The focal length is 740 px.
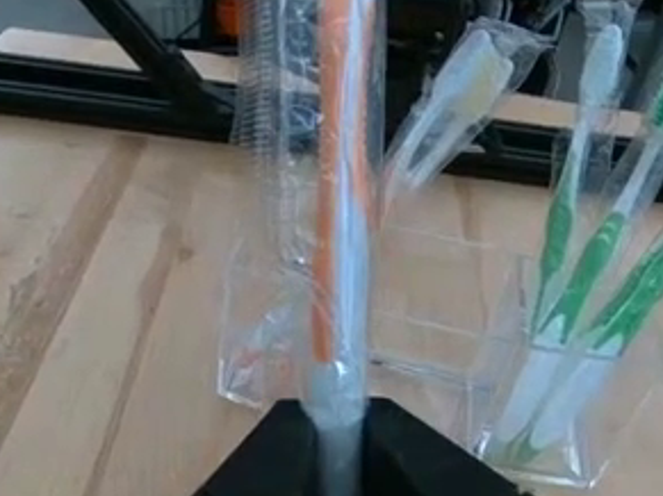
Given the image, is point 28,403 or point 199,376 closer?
point 28,403

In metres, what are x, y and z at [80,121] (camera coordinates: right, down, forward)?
(-0.191, -0.095, 0.553)

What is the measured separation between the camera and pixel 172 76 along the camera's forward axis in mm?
541

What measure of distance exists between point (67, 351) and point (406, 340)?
0.18m

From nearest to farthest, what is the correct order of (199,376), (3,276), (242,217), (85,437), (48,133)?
(85,437) → (199,376) → (3,276) → (242,217) → (48,133)

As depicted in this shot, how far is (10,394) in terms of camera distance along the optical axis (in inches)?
12.75

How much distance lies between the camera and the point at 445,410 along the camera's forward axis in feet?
1.19

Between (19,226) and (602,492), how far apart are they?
1.141 feet

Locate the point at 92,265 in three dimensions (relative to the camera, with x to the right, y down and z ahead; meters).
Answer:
(-0.138, 0.010, 0.414)

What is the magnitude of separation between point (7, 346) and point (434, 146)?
0.730 feet

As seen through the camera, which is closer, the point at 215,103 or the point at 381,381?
the point at 381,381

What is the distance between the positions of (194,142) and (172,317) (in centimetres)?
20.7

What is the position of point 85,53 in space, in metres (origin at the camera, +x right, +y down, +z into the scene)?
(-0.218, -0.171, 0.648)

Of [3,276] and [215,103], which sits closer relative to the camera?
[3,276]

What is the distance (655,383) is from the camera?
40.3 centimetres

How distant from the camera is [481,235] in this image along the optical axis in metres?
0.51

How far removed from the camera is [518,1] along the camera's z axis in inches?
80.30

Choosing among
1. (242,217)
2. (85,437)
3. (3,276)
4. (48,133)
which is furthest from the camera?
(48,133)

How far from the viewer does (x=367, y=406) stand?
3.98 inches

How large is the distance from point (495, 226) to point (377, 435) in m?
0.44

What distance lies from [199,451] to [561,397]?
6.15 inches

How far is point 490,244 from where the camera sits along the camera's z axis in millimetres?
499

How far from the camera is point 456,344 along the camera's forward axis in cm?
40.7
